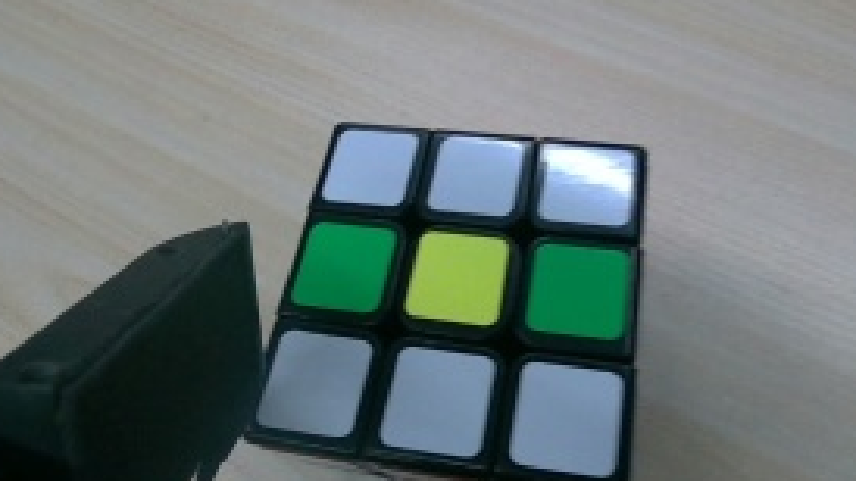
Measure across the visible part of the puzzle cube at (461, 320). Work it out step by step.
Actual size ~ 5.6 cm
Endpoints: (283, 306), (635, 335)
Apparent size = sqrt((635 - 283)**2 + (335 - 306)**2) = 353 px
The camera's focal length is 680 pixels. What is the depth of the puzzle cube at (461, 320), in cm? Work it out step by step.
Distance from the camera = focal length * actual size / apparent size = 680 * 5.6 / 353 = 10.8 cm
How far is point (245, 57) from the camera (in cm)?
20.5
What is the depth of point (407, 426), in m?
0.100
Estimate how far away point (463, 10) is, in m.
0.208
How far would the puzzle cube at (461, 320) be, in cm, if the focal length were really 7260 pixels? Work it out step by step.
Distance from the camera = focal length * actual size / apparent size = 7260 * 5.6 / 353 = 115.2 cm
